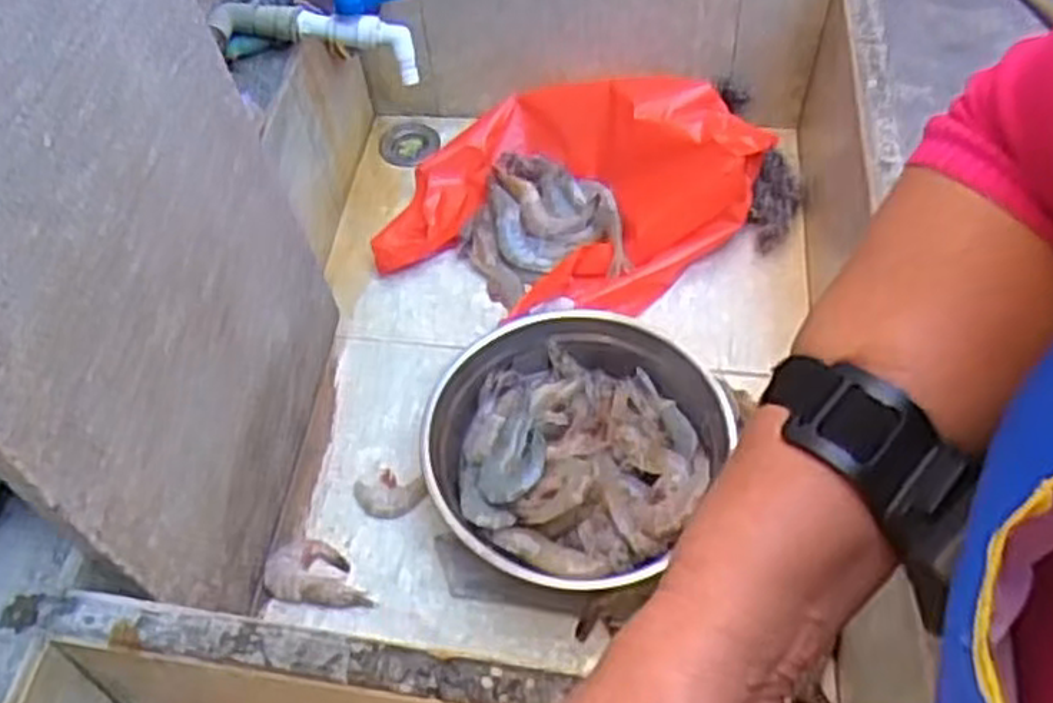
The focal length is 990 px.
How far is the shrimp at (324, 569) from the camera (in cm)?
74.0
